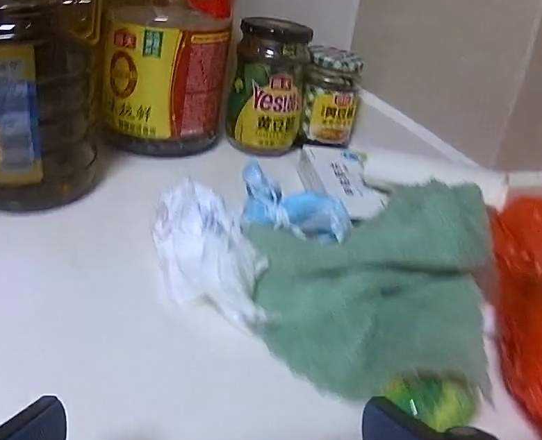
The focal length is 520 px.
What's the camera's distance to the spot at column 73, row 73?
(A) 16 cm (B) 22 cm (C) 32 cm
C
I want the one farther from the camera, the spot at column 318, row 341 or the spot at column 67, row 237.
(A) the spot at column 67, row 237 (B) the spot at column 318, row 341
A
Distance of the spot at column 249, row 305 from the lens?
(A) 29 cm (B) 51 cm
A
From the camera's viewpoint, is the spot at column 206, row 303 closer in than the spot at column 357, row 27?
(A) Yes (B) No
A
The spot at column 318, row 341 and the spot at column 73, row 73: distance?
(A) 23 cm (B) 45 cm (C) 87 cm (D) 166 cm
A
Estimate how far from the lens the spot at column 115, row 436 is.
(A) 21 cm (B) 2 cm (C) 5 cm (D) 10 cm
A
